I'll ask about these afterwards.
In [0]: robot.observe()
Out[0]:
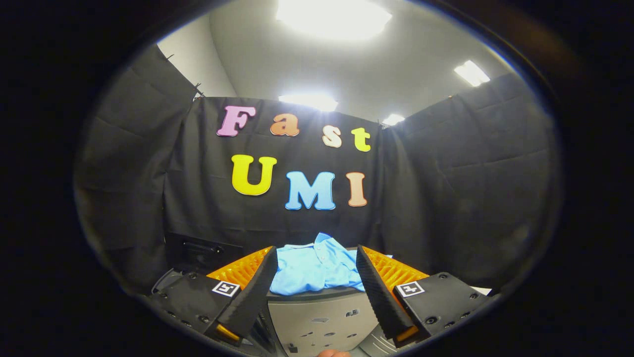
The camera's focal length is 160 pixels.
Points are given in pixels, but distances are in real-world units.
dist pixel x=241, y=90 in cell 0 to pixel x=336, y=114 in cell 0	1.79m
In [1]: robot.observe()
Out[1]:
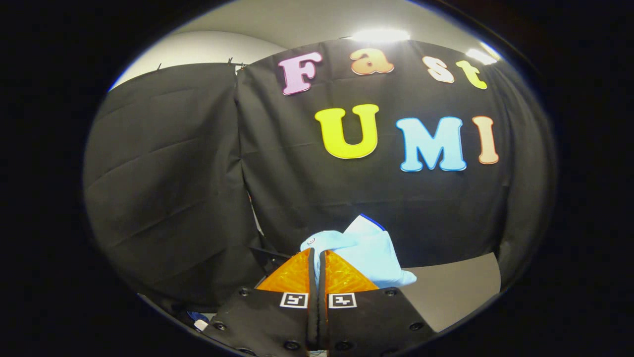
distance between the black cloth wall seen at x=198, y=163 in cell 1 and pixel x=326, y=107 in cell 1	0.75m
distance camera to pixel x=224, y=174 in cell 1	0.79m
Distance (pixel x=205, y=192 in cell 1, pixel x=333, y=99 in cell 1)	0.87m
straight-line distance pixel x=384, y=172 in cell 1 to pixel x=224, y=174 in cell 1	0.86m
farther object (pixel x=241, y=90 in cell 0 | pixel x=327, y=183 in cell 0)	pixel x=241, y=90 in cell 0
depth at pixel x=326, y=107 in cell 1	0.76m
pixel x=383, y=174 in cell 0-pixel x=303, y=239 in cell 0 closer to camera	pixel x=303, y=239 in cell 0
